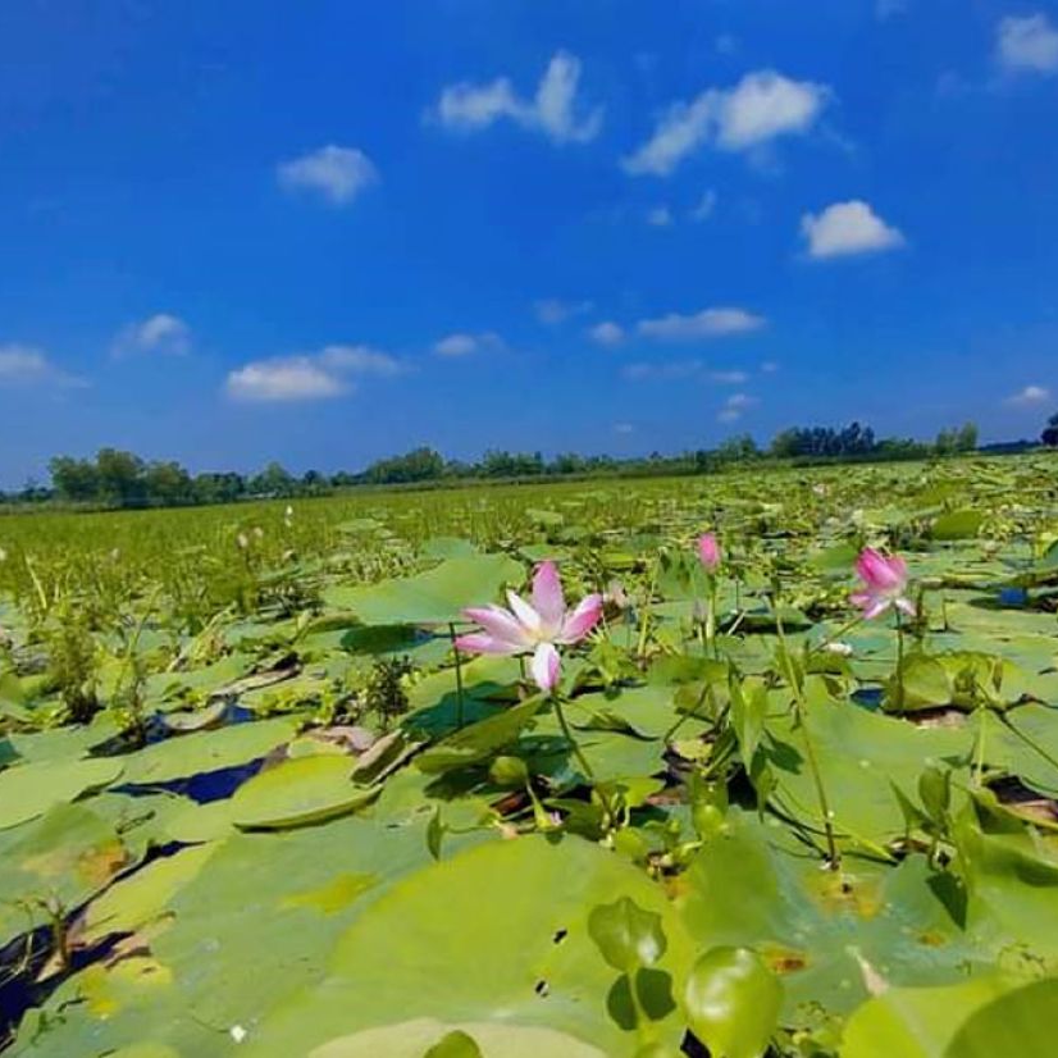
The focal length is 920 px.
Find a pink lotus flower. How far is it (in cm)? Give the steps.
Position in the image: (534, 625)
Opposite edges: (457, 646), (603, 605)
Apparent size = √((603 - 457)² + (646 - 605)²) = 152 px
True size ≈ 20.2 cm
Distance = focal length × true size / apparent size = 920 × 20.2 / 152 = 122.3 cm
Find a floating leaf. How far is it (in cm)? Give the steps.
Position in the image: (489, 940)
Opposite edges: (259, 1030), (674, 913)
Apparent size = √((674 - 259)² + (1030 - 913)²) = 431 px
True size ≈ 42.4 cm
Distance = focal length × true size / apparent size = 920 × 42.4 / 431 = 90.5 cm
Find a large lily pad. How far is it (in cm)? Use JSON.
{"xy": [887, 917], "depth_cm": 101.3}
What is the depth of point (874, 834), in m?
1.190
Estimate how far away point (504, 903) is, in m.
0.954
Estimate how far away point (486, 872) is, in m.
0.979
